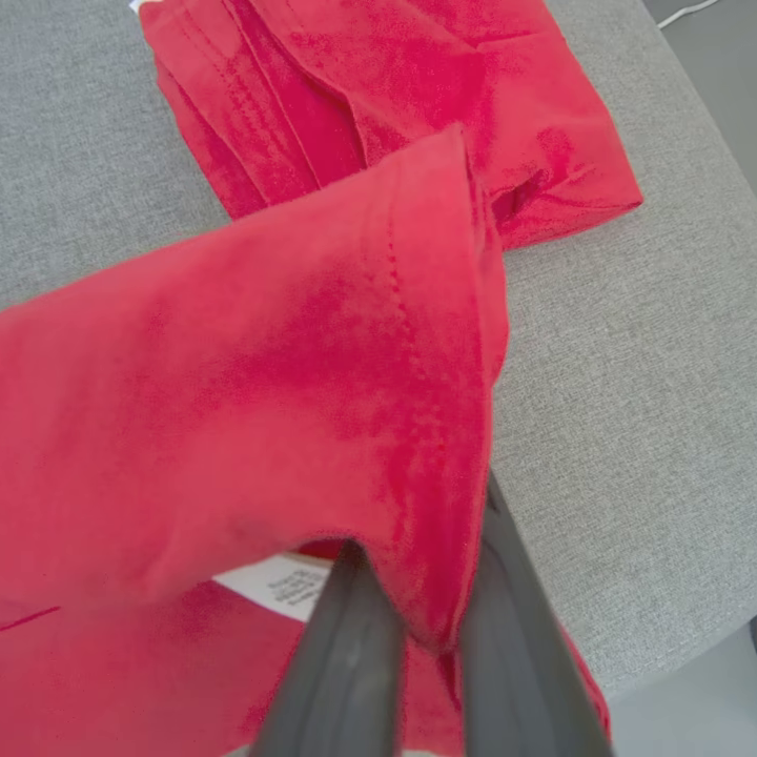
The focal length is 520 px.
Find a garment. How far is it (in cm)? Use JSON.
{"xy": [308, 82], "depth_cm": 16.9}
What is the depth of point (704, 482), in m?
0.214
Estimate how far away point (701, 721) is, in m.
0.515
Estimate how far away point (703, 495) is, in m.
0.213
